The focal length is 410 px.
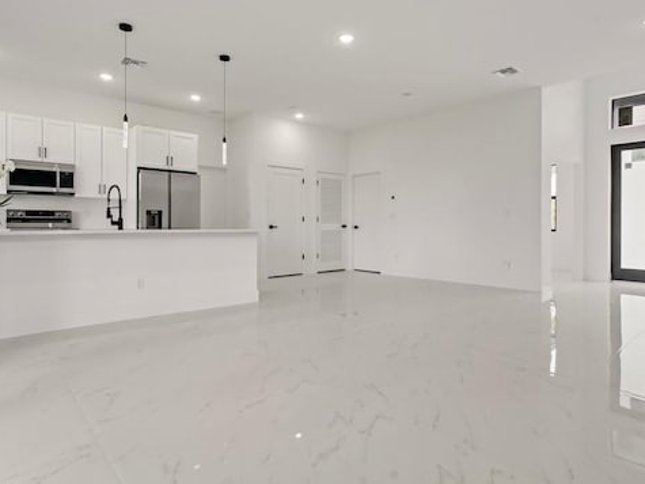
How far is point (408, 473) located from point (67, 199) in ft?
19.7

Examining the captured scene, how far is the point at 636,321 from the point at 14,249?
19.4 feet

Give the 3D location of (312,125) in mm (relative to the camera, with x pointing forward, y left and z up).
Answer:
(7894, 188, 2255)

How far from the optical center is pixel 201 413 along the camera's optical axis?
2127 millimetres

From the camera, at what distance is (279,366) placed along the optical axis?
2827mm

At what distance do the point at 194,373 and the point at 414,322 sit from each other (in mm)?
2215

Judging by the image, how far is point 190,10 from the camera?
3593 millimetres

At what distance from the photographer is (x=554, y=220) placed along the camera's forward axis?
814 centimetres

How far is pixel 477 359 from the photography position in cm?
300

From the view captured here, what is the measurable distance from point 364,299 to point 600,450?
3.56 metres

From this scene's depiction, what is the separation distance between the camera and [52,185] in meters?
5.41

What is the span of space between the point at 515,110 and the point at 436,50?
85.5 inches

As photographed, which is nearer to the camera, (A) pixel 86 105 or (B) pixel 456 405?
(B) pixel 456 405

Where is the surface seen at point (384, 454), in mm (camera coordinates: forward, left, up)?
(1773, -266, -905)

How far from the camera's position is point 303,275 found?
7682 millimetres

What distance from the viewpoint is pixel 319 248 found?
317 inches

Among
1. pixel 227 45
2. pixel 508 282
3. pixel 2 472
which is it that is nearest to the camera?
pixel 2 472

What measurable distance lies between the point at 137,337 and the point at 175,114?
14.9 ft

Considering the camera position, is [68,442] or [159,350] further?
[159,350]

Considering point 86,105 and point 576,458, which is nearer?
point 576,458

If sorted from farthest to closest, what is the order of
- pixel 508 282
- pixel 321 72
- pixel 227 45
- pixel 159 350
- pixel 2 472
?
1. pixel 508 282
2. pixel 321 72
3. pixel 227 45
4. pixel 159 350
5. pixel 2 472

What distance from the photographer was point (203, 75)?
521cm

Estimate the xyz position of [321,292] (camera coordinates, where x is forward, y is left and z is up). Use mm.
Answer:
(5793, 22, -712)
